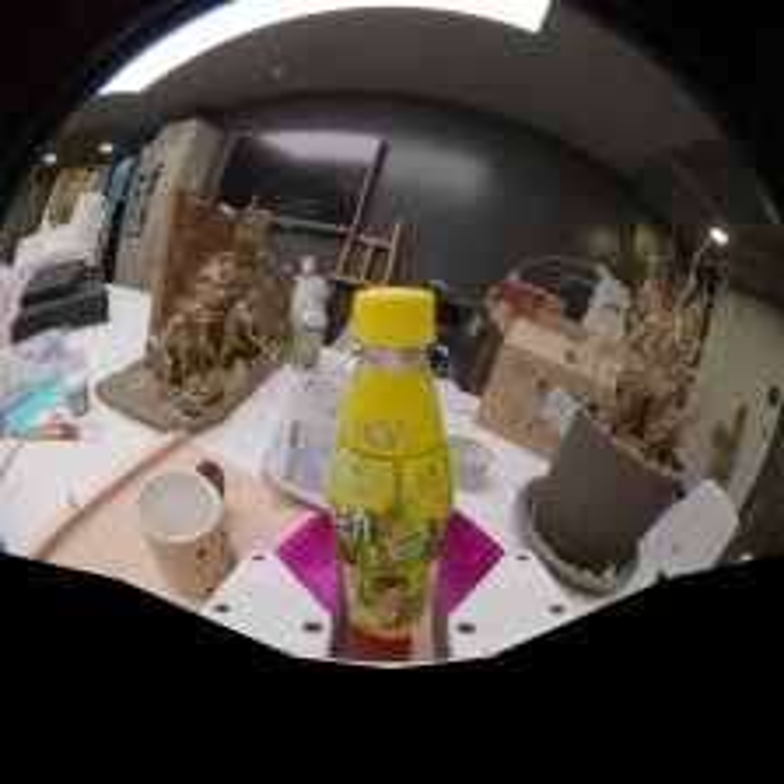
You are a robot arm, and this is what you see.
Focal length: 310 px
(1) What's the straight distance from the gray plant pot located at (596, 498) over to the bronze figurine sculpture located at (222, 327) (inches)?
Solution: 26.9 inches.
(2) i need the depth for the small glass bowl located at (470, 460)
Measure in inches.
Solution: 20.6 inches.
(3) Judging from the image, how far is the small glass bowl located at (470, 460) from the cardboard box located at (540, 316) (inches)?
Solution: 18.8 inches.
